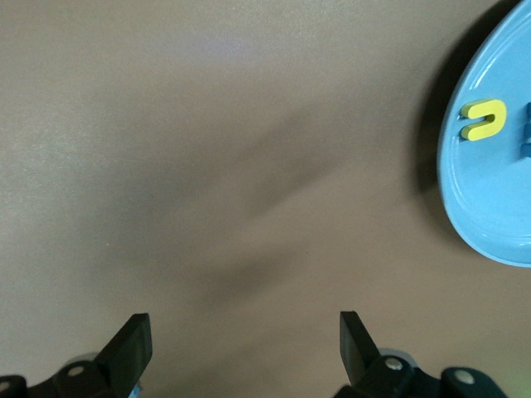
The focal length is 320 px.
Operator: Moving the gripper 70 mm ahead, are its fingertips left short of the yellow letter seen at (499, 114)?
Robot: no
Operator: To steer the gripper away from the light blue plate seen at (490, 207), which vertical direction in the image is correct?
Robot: down
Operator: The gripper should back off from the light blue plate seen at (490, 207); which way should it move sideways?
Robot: left
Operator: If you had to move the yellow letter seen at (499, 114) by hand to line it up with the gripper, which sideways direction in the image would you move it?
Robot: left
